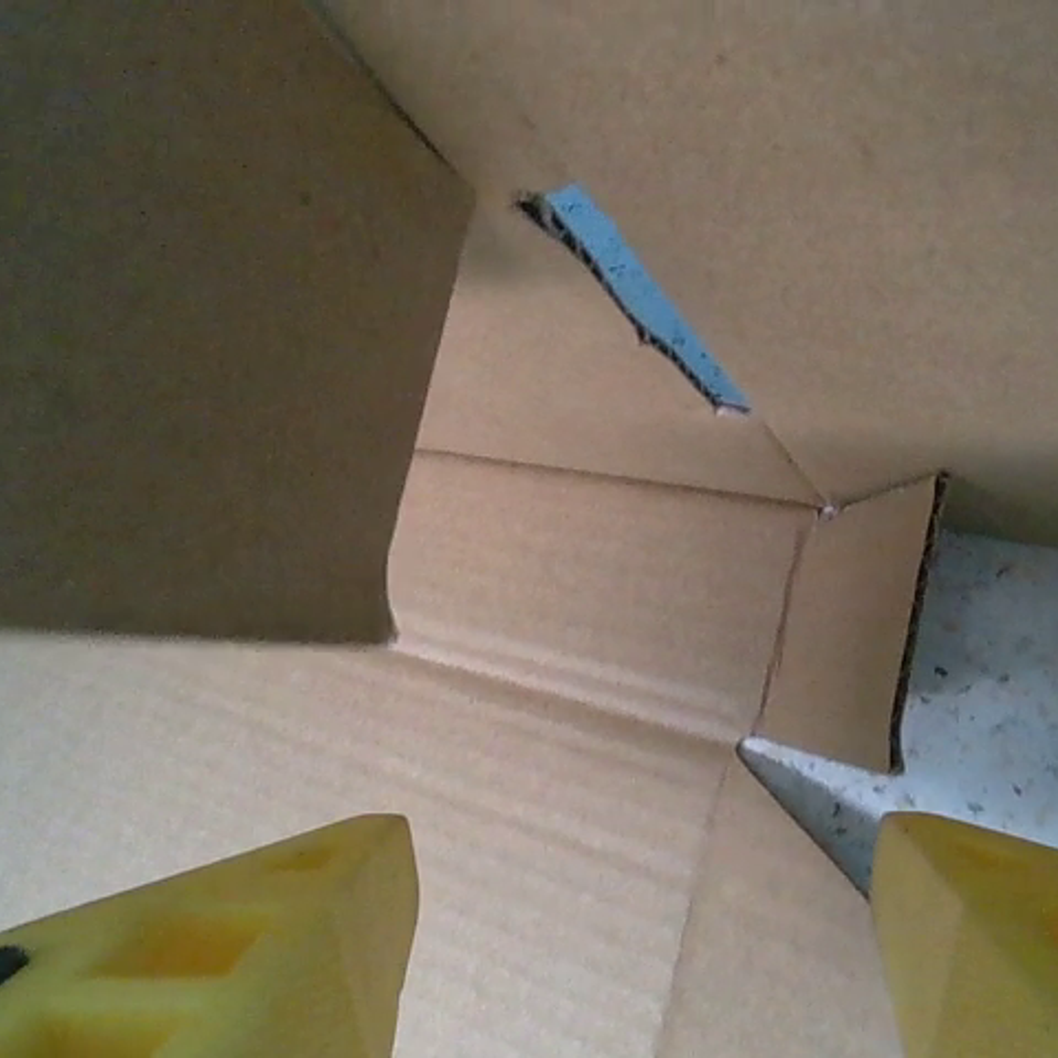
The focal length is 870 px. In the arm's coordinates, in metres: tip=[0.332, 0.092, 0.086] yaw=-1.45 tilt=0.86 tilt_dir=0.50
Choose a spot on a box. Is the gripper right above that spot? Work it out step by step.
Box: pixel (609, 549)
Going straight down, the gripper lands at: (799, 843)
Offset right in the image ≈ -0.038 m
Offset up in the image ≈ 0.061 m
Image right, in the arm's axes = (cos(yaw), sin(yaw)) = (cos(-1.45), sin(-1.45)) = (0.121, -0.993)
Image up, in the arm's axes = (-sin(yaw), cos(yaw)) = (0.993, 0.121)
Move = offset right · image right + offset up · image up = -0.038 · (0.121, -0.993) + 0.061 · (0.993, 0.121) = (0.056, 0.045) m
New position = tip + move = (0.332, 0.092) + (0.056, 0.045) = (0.388, 0.137) m
Distance to move = √(0.056² + 0.045²) = 0.072 m
Lined up (within 0.02 m)? 0.072 ≥ 0.02, so no
